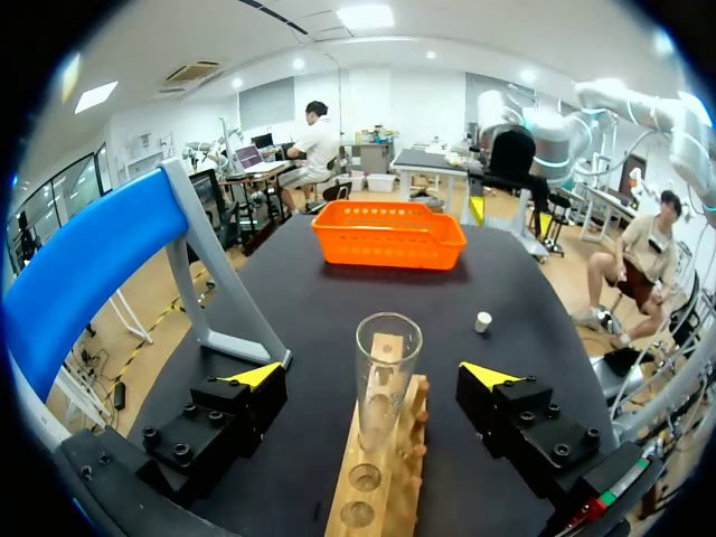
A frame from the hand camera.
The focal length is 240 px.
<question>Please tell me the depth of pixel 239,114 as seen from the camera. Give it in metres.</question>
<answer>Pixel 239,114 is at a depth of 4.310 metres.</answer>
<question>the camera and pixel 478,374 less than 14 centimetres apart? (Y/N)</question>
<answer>Y</answer>
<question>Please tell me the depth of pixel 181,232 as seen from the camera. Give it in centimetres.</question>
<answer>Pixel 181,232 has a depth from the camera of 16.4 centimetres.</answer>
